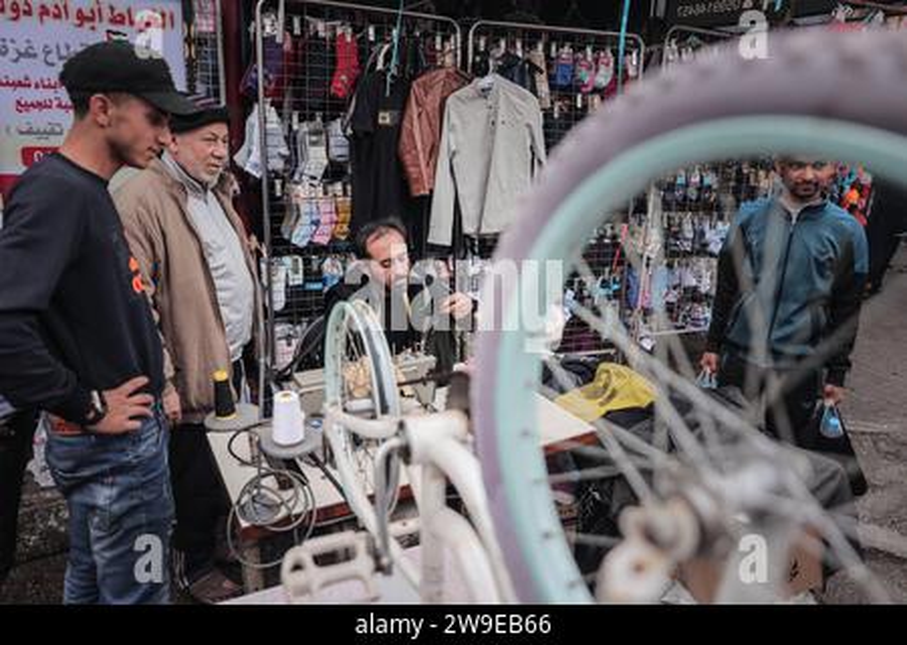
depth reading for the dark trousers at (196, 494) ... 9.2 ft.
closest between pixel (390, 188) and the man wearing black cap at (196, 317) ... The man wearing black cap at (196, 317).
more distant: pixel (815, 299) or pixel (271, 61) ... Pixel (271, 61).
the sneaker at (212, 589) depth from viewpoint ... 8.9 ft.
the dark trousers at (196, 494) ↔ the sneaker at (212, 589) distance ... 1.0 ft.
